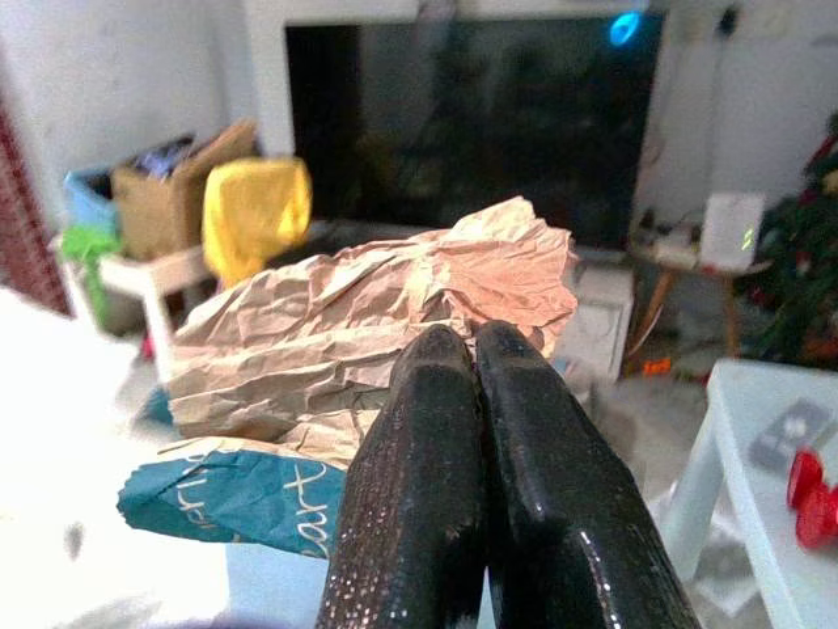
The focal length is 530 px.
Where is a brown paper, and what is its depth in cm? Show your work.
Position in the image: (283, 359)
Endpoints: (171, 409), (561, 285)
Size in pixels = sqrt((561 - 171)**2 + (409 - 285)**2) = 409 px
True size ~ 9.8 cm
Distance from the camera = focal length * true size / size in pixels = 530 * 9.8 / 409 = 12.7 cm
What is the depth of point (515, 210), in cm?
15.4
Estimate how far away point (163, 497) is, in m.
0.11
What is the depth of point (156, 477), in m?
0.11
